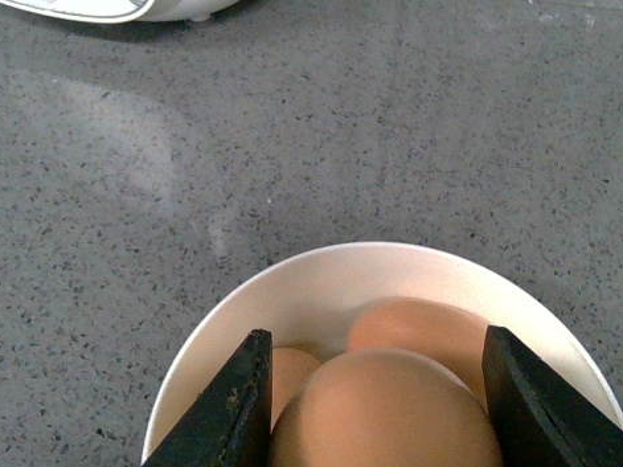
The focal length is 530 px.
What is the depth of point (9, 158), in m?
0.251
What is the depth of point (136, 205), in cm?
23.2
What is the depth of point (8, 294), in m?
0.205
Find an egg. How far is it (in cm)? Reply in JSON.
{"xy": [384, 453], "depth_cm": 7.7}
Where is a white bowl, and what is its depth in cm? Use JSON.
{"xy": [308, 298], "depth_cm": 16.0}
